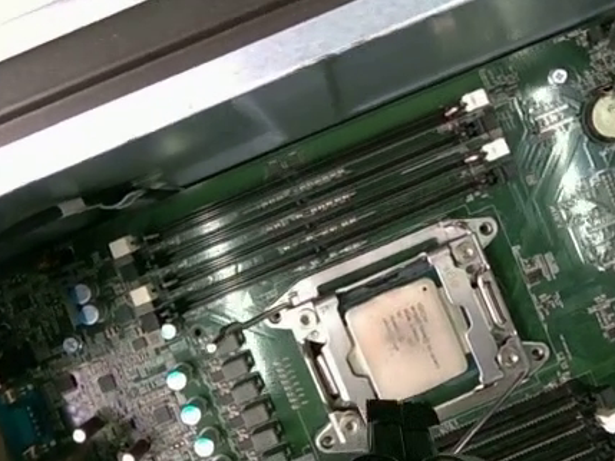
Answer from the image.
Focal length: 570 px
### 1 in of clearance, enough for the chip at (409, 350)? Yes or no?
No.

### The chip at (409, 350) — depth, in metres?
About 0.23 m.

